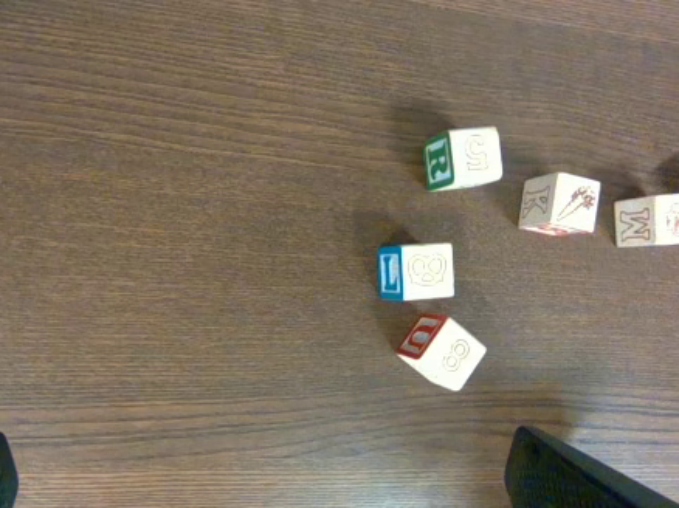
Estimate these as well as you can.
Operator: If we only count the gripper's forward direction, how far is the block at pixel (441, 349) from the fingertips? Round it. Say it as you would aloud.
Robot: sixteen centimetres
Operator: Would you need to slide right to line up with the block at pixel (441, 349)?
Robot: yes
